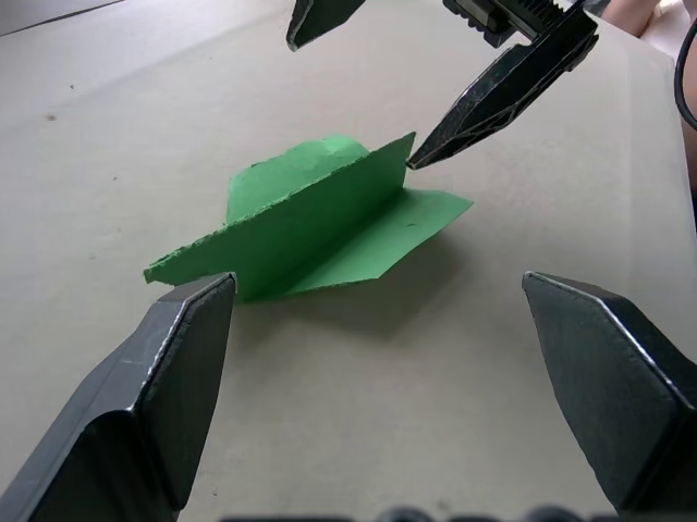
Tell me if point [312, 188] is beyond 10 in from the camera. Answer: No
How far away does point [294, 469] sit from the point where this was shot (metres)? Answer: Looks like 0.128 m.
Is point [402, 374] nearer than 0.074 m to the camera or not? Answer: No
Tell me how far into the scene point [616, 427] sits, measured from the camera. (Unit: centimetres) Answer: Around 6.8 cm.
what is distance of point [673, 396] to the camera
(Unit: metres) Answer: Somewhere near 0.058 m.
